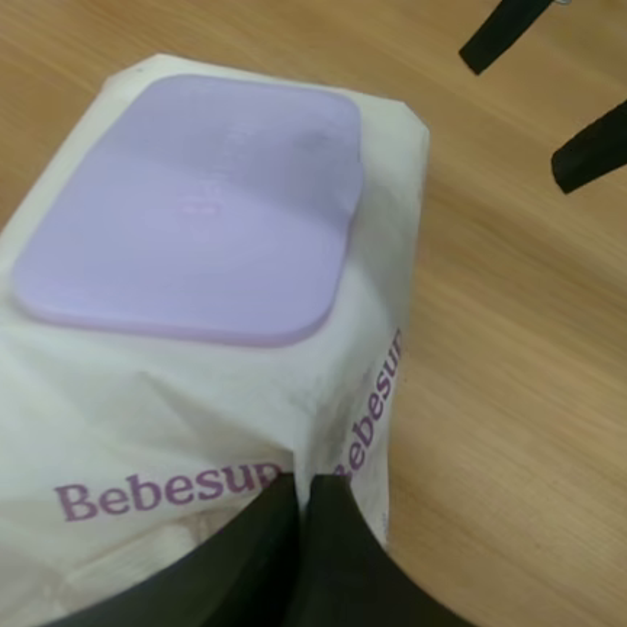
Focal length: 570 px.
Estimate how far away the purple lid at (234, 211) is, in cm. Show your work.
Real size ~ 7.5 cm
Endpoints: (61, 192), (350, 224)
Size in the image = sqrt((350 - 61)**2 + (224 - 192)**2) = 291 px
Distance from the camera = focal length * real size / size in the image = 570 * 7.5 / 291 = 14.7 cm
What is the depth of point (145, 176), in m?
0.149
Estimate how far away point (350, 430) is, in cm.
14.1
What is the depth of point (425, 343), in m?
0.246
